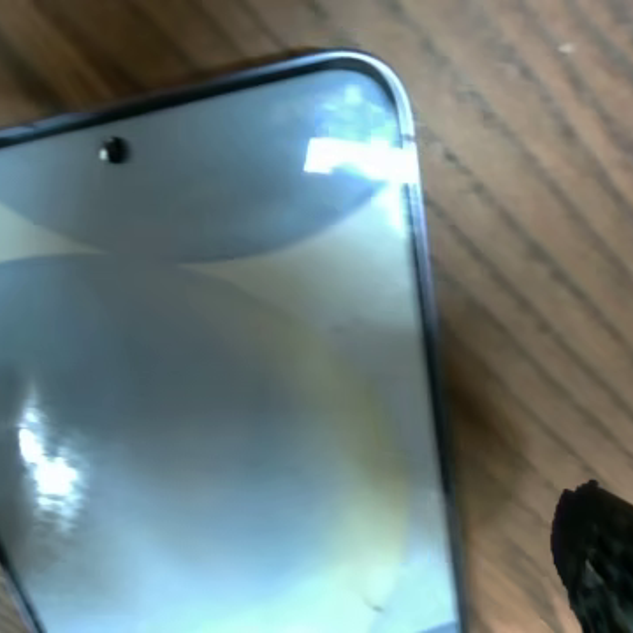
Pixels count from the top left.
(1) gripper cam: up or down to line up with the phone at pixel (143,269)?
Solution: up
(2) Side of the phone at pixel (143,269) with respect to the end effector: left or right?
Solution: left
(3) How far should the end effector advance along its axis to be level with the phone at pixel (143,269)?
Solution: about 9mm
